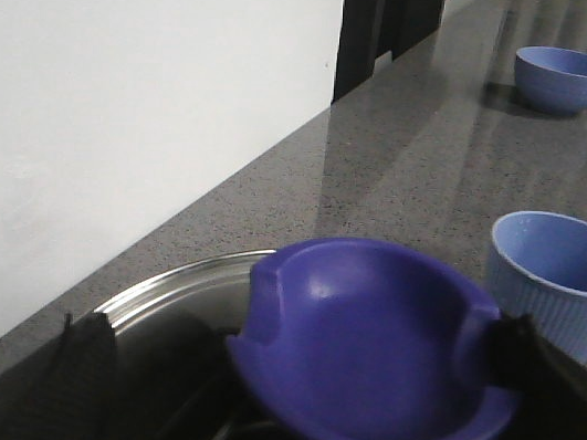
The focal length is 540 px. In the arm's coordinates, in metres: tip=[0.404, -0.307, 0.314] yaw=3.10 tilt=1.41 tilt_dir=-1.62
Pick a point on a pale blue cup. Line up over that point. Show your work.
Pale blue cup: pixel (558, 269)
Going straight down, the gripper lands at: (302, 354)
Gap right in the image: about 0.177 m
Gap up in the image: about 0.202 m
Image right, in the arm's axes = (cos(yaw), sin(yaw)) = (cos(3.10), sin(3.10)) = (-0.999, 0.042)
Image up, in the arm's axes = (-sin(yaw), cos(yaw)) = (-0.042, -0.999)
Move = gap right * image right + gap up * image up = 0.177 * (-0.999, 0.042) + 0.202 * (-0.042, -0.999) = (-0.185, -0.194) m
Goal = tip + move = (0.404, -0.307) + (-0.185, -0.194) = (0.219, -0.501) m
Distance to move = sqrt((-0.185)^2 + (-0.194)^2) = 0.268 m
Lined up already (within 0.02 m)? 0.268 >= 0.02, so no
